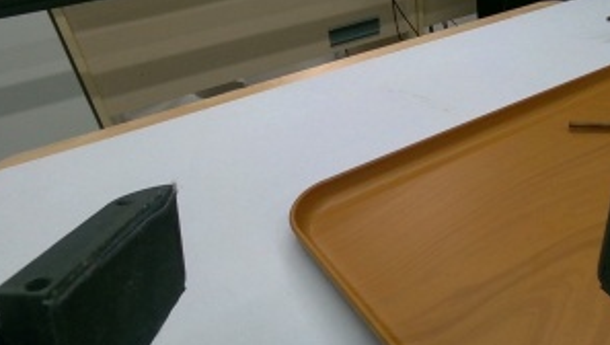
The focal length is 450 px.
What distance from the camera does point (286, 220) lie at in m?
0.255

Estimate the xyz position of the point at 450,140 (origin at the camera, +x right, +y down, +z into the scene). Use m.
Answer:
(0.096, -0.021, 0.285)

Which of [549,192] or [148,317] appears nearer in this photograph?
[148,317]

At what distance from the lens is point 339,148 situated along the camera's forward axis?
320 millimetres

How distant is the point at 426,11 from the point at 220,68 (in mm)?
797

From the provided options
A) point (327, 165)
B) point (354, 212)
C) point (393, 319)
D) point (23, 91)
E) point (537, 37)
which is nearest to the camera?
point (393, 319)

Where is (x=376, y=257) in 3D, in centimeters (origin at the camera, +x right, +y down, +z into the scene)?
(3.5, 4.1, 21.2)

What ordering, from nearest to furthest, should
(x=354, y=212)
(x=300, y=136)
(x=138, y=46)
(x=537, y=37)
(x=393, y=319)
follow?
(x=393, y=319) → (x=354, y=212) → (x=300, y=136) → (x=537, y=37) → (x=138, y=46)

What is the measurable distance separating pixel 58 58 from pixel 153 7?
28.8 cm

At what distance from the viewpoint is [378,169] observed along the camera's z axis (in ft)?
0.881

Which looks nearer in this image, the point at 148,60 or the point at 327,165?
the point at 327,165

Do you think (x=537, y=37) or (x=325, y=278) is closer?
(x=325, y=278)

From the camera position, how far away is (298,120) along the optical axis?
0.377m

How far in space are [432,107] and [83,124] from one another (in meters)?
1.214

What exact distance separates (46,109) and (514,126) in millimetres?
1295

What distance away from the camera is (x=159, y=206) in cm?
8.2

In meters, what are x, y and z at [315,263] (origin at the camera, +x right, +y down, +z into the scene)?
(0.006, 0.045, 0.219)

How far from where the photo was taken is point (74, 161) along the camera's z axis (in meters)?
0.381

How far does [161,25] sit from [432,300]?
52.36 inches

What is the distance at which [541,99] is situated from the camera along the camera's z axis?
310 millimetres

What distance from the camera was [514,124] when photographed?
0.979 ft

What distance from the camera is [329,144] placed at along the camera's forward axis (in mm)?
329

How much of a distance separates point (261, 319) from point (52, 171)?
26.4 centimetres
